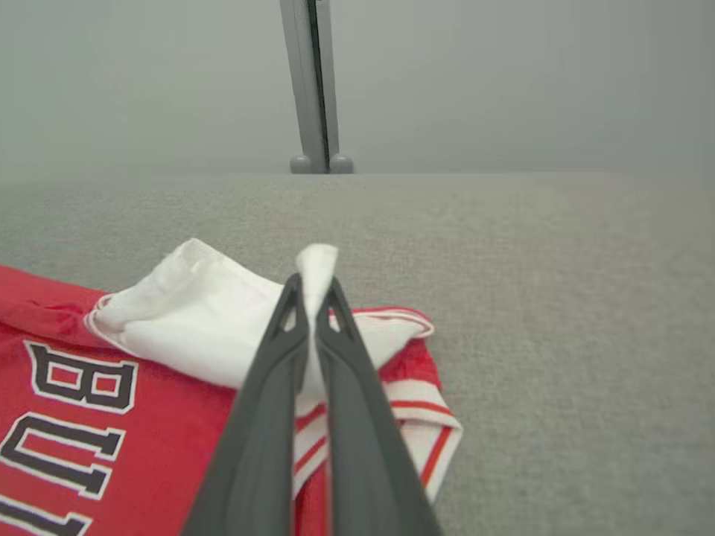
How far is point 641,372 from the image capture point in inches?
6.98

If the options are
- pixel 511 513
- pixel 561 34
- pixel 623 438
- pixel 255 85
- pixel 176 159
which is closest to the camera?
pixel 511 513

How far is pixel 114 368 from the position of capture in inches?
6.62

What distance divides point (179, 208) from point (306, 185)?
0.365 feet

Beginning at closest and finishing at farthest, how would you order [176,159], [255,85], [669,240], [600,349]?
[600,349]
[669,240]
[255,85]
[176,159]

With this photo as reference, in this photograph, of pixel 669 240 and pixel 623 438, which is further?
pixel 669 240

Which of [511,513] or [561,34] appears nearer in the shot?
[511,513]

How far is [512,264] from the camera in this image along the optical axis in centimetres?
23.1

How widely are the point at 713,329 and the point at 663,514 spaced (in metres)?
0.108

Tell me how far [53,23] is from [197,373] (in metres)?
0.692

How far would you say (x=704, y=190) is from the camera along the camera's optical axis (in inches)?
11.93

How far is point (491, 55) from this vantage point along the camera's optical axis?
0.489 m

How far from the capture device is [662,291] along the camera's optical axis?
215mm

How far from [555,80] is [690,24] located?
15.0cm

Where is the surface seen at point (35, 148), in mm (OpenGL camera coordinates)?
(-666, 249, -659)

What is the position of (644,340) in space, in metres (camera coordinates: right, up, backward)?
(0.140, -0.036, -0.191)

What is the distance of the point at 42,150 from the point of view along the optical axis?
0.659m

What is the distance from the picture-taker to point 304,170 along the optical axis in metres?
0.624

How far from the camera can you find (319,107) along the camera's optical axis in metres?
0.567

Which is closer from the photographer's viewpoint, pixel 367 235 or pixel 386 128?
pixel 367 235

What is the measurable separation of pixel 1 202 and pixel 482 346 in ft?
1.519

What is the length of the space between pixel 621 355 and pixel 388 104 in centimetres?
46.9

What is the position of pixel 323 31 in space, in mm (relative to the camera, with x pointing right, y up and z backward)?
(-47, 325, -486)
